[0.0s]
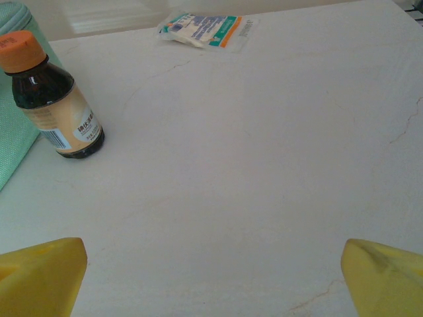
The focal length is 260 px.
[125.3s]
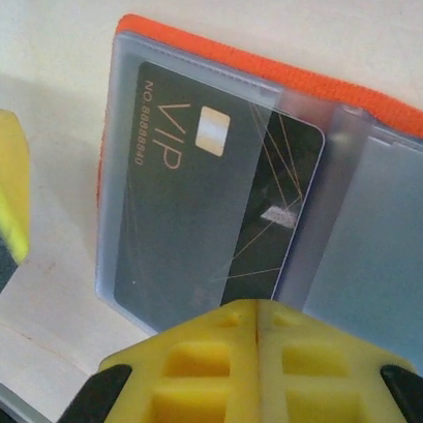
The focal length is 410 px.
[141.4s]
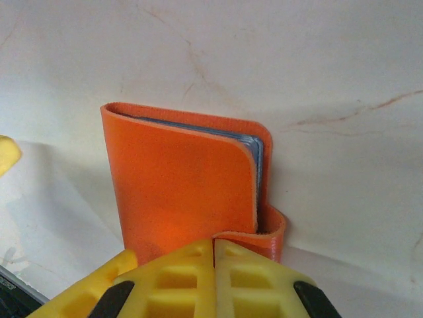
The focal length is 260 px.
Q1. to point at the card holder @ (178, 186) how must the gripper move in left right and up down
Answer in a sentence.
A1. The alignment correction needed for the card holder @ (178, 186) in the gripper's own frame is 13 millimeters left and 20 millimeters up.

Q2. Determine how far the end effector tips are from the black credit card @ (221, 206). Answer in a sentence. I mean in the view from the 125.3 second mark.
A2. The separation between the fingertips and the black credit card @ (221, 206) measures 33 millimeters.

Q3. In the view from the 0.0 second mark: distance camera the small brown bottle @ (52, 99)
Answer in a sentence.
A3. The z-distance from the camera to the small brown bottle @ (52, 99) is 186 millimeters.

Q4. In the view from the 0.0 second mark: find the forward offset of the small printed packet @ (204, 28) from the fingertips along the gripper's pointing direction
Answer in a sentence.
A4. The approach-axis offset between the TCP and the small printed packet @ (204, 28) is 325 millimeters.

